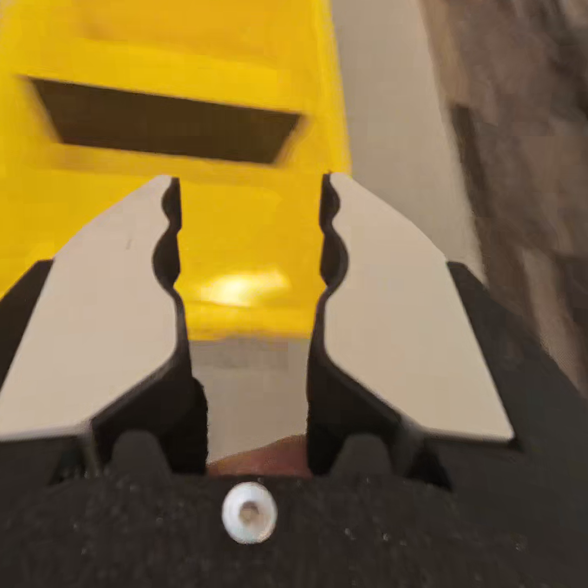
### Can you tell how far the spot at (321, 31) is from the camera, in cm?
About 28.8cm

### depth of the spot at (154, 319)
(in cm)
About 7.8cm

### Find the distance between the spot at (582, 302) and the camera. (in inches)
About 50.2in

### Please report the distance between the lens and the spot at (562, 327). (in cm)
About 123.8cm

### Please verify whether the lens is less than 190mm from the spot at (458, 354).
Yes

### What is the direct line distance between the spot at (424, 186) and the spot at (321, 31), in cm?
About 17.5cm

